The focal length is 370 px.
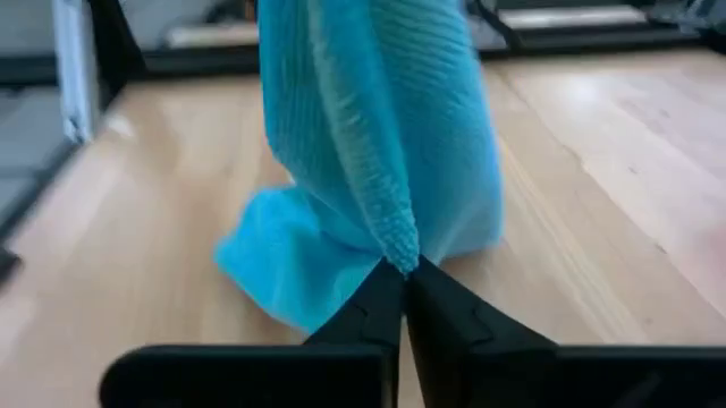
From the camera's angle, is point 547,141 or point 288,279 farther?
point 547,141

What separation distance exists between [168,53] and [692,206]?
1.722ft

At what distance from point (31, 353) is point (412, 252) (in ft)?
0.69

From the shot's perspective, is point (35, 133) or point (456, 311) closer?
point (456, 311)

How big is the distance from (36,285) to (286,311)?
0.512 feet

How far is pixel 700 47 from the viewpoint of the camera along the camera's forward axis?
48.1cm

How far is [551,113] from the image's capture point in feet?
1.18

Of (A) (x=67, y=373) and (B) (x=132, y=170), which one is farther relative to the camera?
(B) (x=132, y=170)

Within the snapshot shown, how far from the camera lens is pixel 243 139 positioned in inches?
12.88

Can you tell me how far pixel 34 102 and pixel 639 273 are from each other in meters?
0.56

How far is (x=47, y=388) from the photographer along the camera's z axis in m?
0.17

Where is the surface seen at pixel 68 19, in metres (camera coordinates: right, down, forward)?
(-0.271, -0.171, 0.333)

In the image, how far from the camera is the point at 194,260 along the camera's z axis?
228mm

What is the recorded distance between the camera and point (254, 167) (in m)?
0.30

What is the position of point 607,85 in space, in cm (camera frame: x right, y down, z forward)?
(26.9, -13.4, 40.4)

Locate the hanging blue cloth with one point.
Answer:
(396,252)

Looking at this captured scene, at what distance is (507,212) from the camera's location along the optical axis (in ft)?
0.84

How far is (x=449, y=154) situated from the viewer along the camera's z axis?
12.2 centimetres
